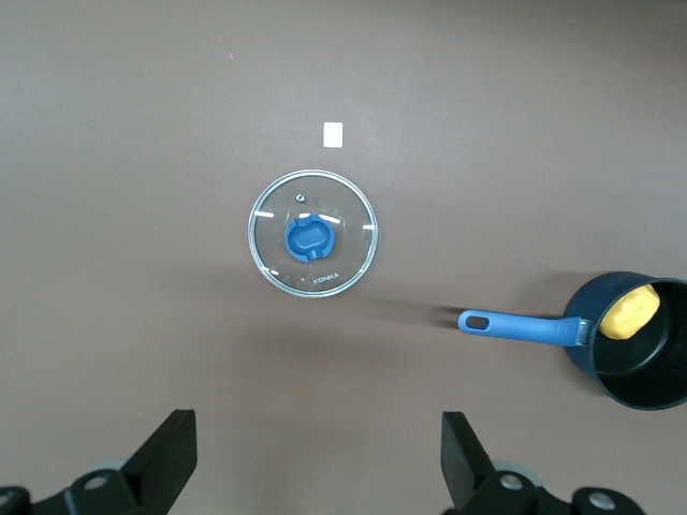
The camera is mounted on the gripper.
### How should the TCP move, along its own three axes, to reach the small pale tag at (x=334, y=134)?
You'd move 0.7 cm left, 19.4 cm up and 39.3 cm forward.

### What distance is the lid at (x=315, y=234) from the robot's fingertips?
I'd put it at 36.7 cm.

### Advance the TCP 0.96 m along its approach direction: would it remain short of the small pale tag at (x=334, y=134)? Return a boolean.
False

